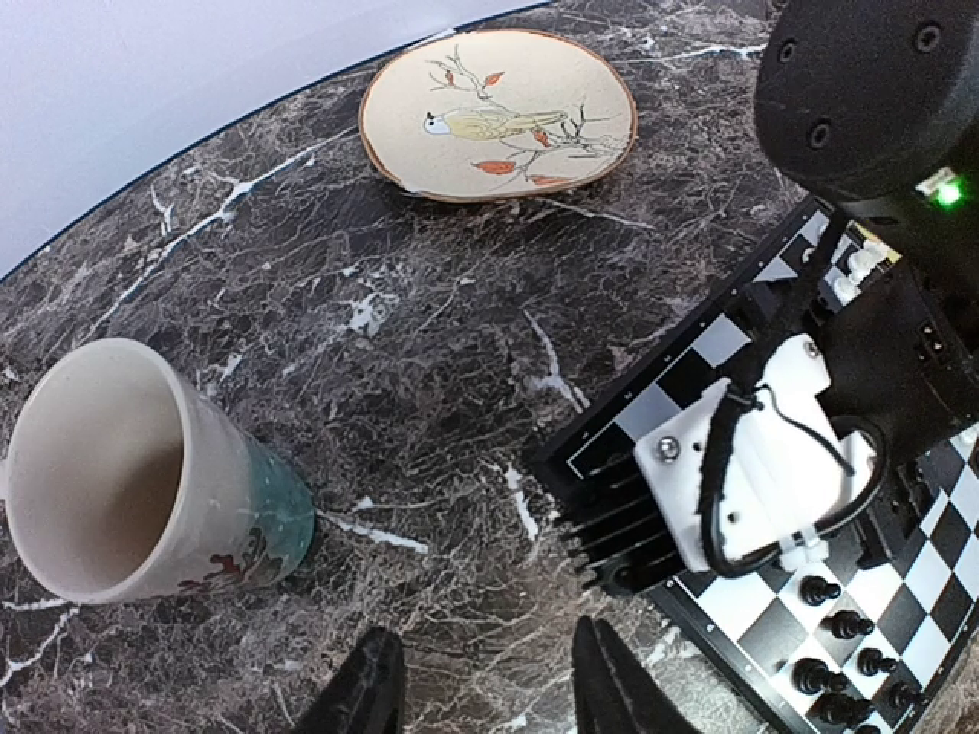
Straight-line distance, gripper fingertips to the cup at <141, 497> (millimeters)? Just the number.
199

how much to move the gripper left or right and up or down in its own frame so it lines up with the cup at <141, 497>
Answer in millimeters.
162 to the left; 54 down

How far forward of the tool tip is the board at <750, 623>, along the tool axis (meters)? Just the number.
0.083

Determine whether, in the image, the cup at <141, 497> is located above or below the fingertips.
Above

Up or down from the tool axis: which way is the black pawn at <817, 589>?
down

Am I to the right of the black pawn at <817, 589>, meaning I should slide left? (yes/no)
No

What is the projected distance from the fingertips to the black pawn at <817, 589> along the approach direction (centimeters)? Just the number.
8.5

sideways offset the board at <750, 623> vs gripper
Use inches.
5.2 to the right

